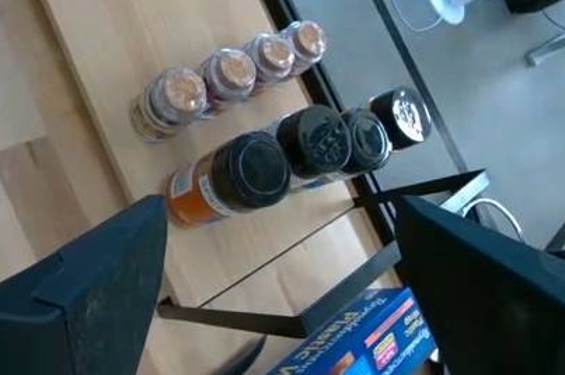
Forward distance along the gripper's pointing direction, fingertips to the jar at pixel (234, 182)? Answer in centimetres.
12.7 centimetres

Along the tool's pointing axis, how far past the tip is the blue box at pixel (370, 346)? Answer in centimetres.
19.5 centimetres

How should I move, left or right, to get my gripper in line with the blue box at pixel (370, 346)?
right

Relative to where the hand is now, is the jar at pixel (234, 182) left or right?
left

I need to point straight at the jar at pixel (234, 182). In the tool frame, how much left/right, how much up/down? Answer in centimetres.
1.5 centimetres to the left / 5.5 centimetres down

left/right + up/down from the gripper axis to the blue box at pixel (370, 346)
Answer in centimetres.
9.6 centimetres to the right / 24.0 centimetres down

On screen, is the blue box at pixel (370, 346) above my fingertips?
no

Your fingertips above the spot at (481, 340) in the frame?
yes

